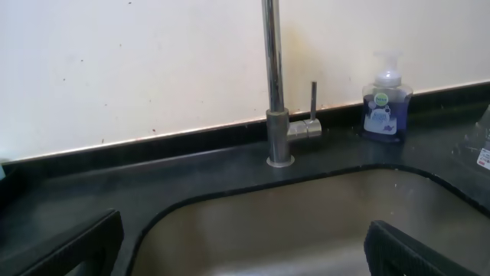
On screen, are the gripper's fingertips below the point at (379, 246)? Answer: no
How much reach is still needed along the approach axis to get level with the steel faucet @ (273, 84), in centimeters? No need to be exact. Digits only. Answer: 32
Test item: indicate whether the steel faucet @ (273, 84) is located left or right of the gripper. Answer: right
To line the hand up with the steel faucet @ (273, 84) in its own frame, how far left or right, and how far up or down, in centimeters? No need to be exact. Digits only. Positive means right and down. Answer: (4, 4)
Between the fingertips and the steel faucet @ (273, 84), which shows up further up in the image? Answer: the steel faucet @ (273, 84)
